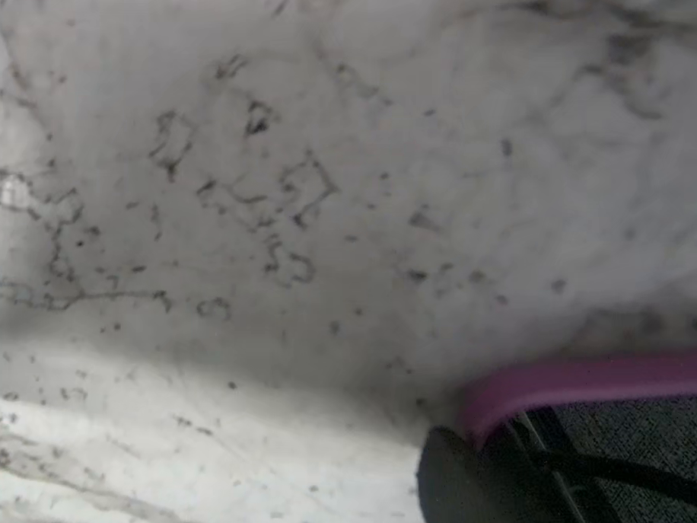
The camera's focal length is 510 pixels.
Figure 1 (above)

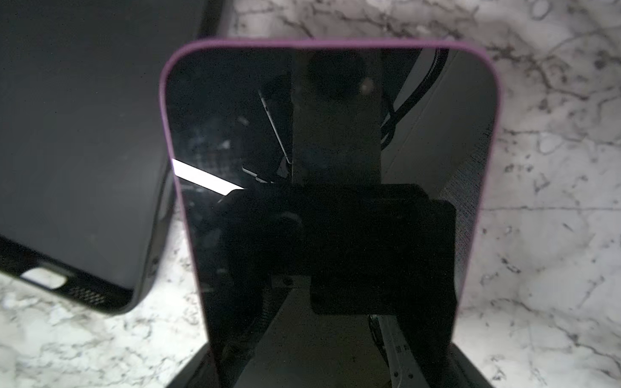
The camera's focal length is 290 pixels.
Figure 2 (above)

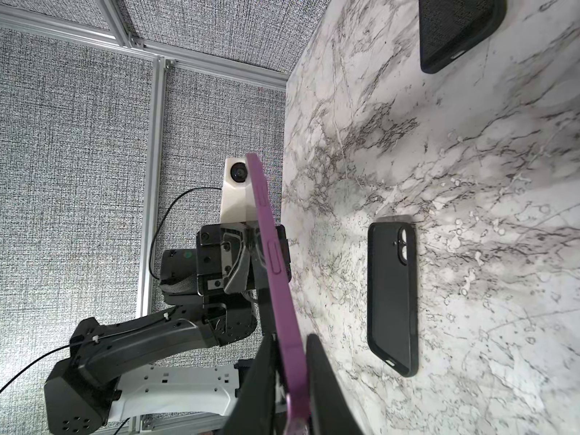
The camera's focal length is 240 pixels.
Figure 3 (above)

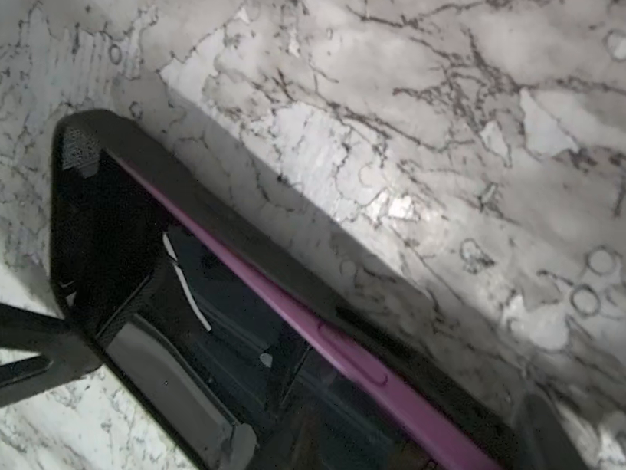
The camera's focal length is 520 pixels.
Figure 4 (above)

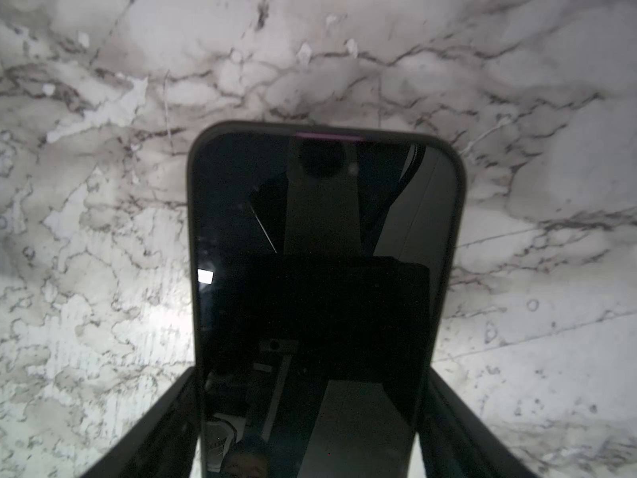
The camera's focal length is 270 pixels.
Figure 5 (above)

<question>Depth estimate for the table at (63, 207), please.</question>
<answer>It's 111mm away.</answer>
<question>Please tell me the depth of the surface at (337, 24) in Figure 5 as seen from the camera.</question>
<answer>101mm, roughly.</answer>
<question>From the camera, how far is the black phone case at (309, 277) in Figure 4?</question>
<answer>The depth is 127mm.</answer>
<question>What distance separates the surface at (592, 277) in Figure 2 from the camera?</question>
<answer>That's 92mm.</answer>
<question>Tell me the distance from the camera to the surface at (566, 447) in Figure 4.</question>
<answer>Around 79mm.</answer>
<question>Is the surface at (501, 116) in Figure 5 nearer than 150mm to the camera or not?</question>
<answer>Yes</answer>
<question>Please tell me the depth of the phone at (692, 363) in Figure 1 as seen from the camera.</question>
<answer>About 114mm.</answer>
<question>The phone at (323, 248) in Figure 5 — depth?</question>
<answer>It's roughly 80mm from the lens.</answer>
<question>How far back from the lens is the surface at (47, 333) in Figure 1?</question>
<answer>I'd estimate 91mm.</answer>
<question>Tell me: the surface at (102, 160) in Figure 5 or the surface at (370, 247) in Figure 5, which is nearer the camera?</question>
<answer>The surface at (370, 247) in Figure 5 is closer to the camera.</answer>
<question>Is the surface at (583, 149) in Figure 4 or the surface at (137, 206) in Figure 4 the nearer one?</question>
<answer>The surface at (583, 149) in Figure 4 is nearer the lens.</answer>
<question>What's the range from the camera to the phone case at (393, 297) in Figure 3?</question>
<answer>Roughly 282mm from the viewpoint.</answer>
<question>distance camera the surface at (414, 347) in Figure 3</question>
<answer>Looks like 248mm.</answer>
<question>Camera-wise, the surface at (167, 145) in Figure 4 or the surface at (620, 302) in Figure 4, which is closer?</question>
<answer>The nearer one is the surface at (620, 302) in Figure 4.</answer>
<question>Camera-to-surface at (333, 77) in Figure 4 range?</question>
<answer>It's about 109mm away.</answer>
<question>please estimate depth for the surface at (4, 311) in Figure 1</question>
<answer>Around 87mm.</answer>
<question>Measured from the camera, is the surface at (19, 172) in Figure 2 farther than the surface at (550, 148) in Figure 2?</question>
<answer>Yes</answer>
